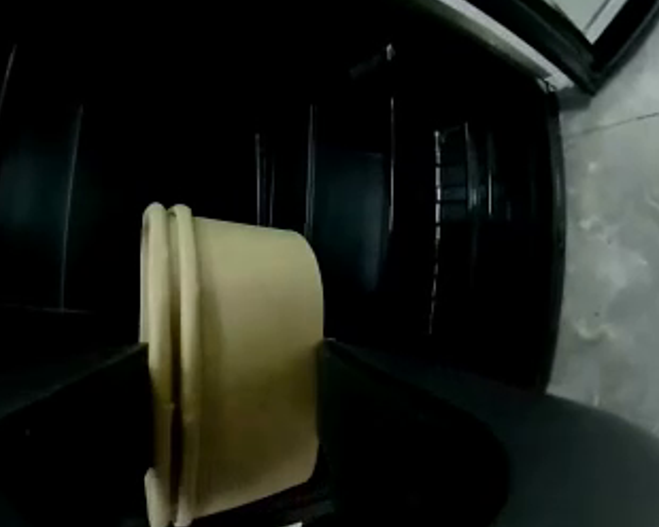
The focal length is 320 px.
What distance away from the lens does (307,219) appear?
0.365 m

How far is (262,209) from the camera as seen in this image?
1.517 feet

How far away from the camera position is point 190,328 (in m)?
0.080

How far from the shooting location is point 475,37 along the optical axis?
221 mm

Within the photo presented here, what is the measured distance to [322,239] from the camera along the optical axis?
0.382m

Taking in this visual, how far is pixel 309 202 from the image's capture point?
362 mm

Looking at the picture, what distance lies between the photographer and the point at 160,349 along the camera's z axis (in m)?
0.078

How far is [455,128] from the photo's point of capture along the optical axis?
40.8 centimetres

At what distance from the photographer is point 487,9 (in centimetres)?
17.9
